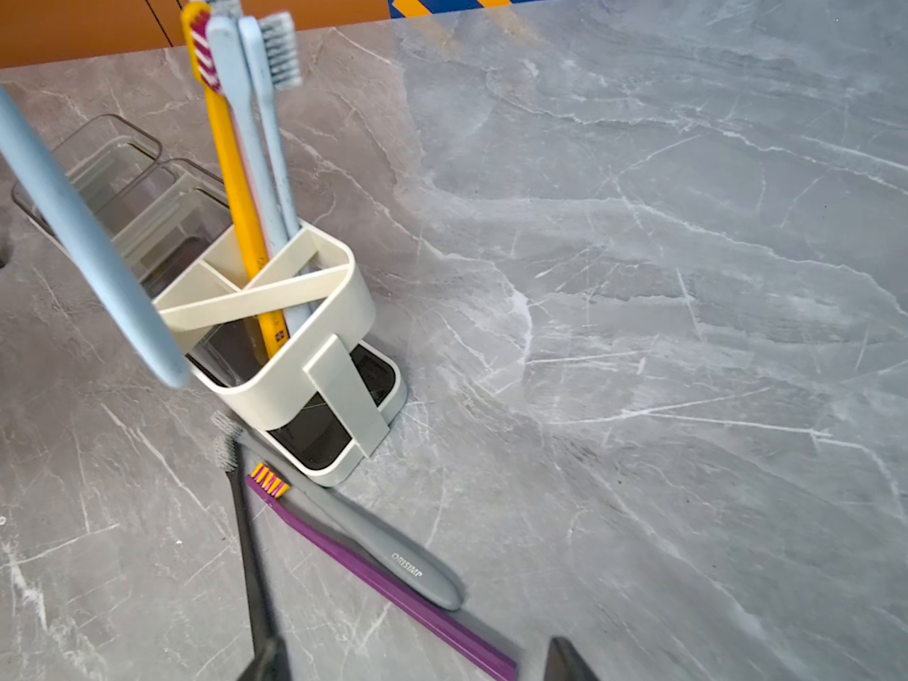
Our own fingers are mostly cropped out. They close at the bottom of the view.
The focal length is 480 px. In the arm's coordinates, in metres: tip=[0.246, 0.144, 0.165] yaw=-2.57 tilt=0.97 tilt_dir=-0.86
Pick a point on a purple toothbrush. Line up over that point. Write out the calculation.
Purple toothbrush: pixel (458, 637)
Going straight down, the gripper lands at: (481, 665)
Offset right in the picture ≈ -0.010 m
Offset up in the picture ≈ 0.011 m
Picture right, in the arm's axes = (cos(yaw), sin(yaw)) = (cos(-2.57), sin(-2.57)) = (-0.841, -0.541)
Picture up, in the arm's axes = (-sin(yaw), cos(yaw)) = (0.541, -0.841)
Move = offset right × picture right + offset up × picture up = -0.010 × (-0.841, -0.541) + 0.011 × (0.541, -0.841) = (0.014, -0.004) m
Goal = tip + move = (0.246, 0.144) + (0.014, -0.004) = (0.260, 0.140) m
Distance to move = √(0.014² + (-0.004)²) = 0.015 m
Lined up before the move (within 0.02 m)? 0.015 < 0.02, so yes
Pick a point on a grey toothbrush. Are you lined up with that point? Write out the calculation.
Grey toothbrush: pixel (407, 566)
Going straight down, the gripper lands at: (481, 665)
Offset right in the picture ≈ -0.037 m
Offset up in the picture ≈ 0.043 m
Picture right, in the arm's axes = (cos(yaw), sin(yaw)) = (cos(-2.57), sin(-2.57)) = (-0.841, -0.541)
Picture up, in the arm's axes = (-sin(yaw), cos(yaw)) = (0.541, -0.841)
Move = offset right × picture right + offset up × picture up = -0.037 × (-0.841, -0.541) + 0.043 × (0.541, -0.841) = (0.054, -0.016) m
Goal = tip + move = (0.246, 0.144) + (0.054, -0.016) = (0.300, 0.128) m
Distance to move = √(0.054² + (-0.016)²) = 0.056 m
Lined up (within 0.02 m)? 0.056 ≥ 0.02, so no
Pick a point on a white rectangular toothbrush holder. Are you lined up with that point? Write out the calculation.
White rectangular toothbrush holder: pixel (281, 389)
Going straight down, the gripper lands at: (481, 665)
Offset right in the picture ≈ -0.070 m
Offset up in the picture ≈ 0.095 m
Picture right, in the arm's axes = (cos(yaw), sin(yaw)) = (cos(-2.57), sin(-2.57)) = (-0.841, -0.541)
Picture up, in the arm's axes = (-sin(yaw), cos(yaw)) = (0.541, -0.841)
Move = offset right × picture right + offset up × picture up = -0.070 × (-0.841, -0.541) + 0.095 × (0.541, -0.841) = (0.110, -0.042) m
Goal = tip + move = (0.246, 0.144) + (0.110, -0.042) = (0.356, 0.102) m
Distance to move = √(0.110² + (-0.042)²) = 0.118 m
Lined up (within 0.02 m)? 0.118 ≥ 0.02, so no
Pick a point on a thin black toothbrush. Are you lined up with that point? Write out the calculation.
Thin black toothbrush: pixel (248, 552)
Going straight down, the gripper lands at: (481, 665)
Offset right in the picture ≈ -0.128 m
Offset up in the picture ≈ 0.052 m
Picture right, in the arm's axes = (cos(yaw), sin(yaw)) = (cos(-2.57), sin(-2.57)) = (-0.841, -0.541)
Picture up, in the arm's axes = (-sin(yaw), cos(yaw)) = (0.541, -0.841)
Move = offset right × picture right + offset up × picture up = -0.128 × (-0.841, -0.541) + 0.052 × (0.541, -0.841) = (0.136, 0.026) m
Goal = tip + move = (0.246, 0.144) + (0.136, 0.026) = (0.382, 0.170) m
Distance to move = √(0.136² + 0.026²) = 0.138 m
Lined up (within 0.02 m)? 0.138 ≥ 0.02, so no
